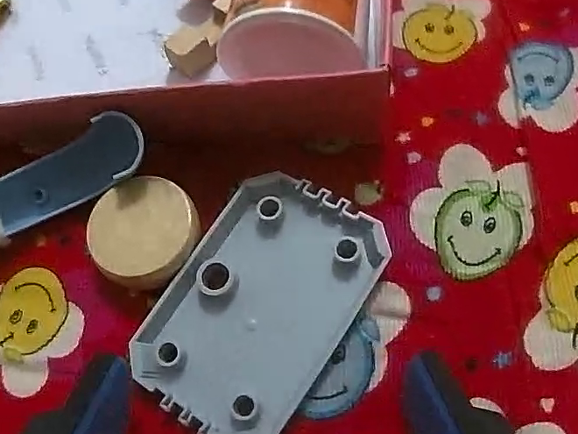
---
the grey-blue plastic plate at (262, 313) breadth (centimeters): 4
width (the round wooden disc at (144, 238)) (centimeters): 3
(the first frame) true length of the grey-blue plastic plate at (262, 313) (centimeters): 7
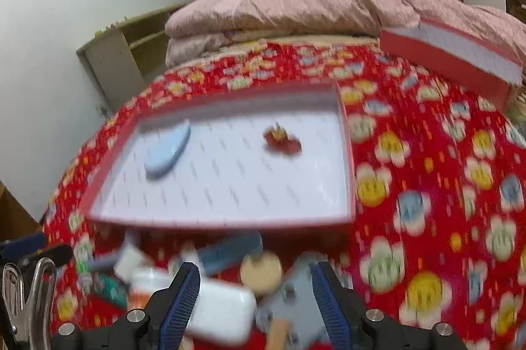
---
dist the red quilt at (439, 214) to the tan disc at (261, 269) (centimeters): 14
